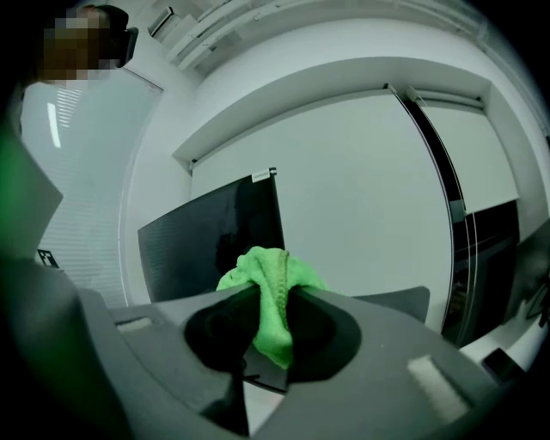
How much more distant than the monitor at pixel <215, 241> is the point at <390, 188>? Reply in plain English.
The gap is 178 millimetres.
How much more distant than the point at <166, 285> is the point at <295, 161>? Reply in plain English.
The gap is 249 millimetres.
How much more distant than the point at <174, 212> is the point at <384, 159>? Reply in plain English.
The gap is 130 millimetres.
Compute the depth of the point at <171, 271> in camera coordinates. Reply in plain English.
Depth: 231 millimetres.
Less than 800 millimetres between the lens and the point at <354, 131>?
yes
